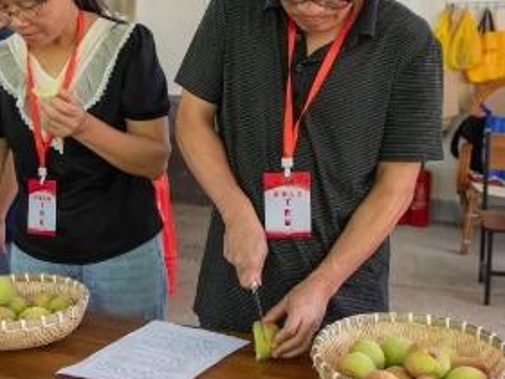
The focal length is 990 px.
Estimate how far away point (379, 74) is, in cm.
162.3
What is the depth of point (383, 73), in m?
1.624
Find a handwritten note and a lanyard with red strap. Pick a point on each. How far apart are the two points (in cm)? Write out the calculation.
Handwritten note: at (156, 358), depth ≈ 153.1 cm
Lanyard with red strap: at (36, 100), depth ≈ 182.3 cm
Gap in the image plane ≈ 48.0 cm
Depth gap = 182.3 - 153.1 = 29.2 cm
Straight-line distance = √(gap in the image plane² + depth gap²) = √(48.0² + 29.2²) = 56.2 cm
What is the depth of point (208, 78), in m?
1.740
